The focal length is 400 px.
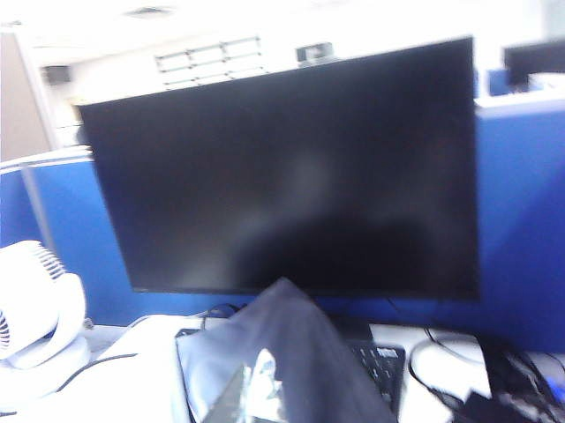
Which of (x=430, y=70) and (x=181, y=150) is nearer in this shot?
(x=430, y=70)

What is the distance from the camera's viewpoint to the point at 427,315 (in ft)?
2.48

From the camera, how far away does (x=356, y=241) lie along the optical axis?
24.19 inches

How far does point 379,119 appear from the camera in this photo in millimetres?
544

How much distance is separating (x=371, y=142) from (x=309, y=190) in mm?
118

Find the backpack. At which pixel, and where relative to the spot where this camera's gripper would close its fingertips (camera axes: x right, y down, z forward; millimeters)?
(291, 352), offset (14, 134, 385)

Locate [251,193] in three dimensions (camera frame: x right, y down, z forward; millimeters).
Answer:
(-59, -27, 646)

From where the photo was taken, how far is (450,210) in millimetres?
552

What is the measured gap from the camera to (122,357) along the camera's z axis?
2.747 feet

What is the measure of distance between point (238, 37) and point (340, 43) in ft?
3.30

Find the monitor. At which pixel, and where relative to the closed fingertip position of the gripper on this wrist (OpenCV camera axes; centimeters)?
(291, 176), offset (1.5, -8.9, 51.7)

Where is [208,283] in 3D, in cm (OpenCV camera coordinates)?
(-14.5, 13.5, 74.1)

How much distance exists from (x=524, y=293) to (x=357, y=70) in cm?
46.7

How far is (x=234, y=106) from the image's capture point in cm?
60.5

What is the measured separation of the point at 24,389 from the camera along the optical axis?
776mm

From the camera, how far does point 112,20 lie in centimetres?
418.5

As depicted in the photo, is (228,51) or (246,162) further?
(228,51)

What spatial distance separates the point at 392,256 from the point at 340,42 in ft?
11.60

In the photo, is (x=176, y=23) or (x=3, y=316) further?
(x=176, y=23)
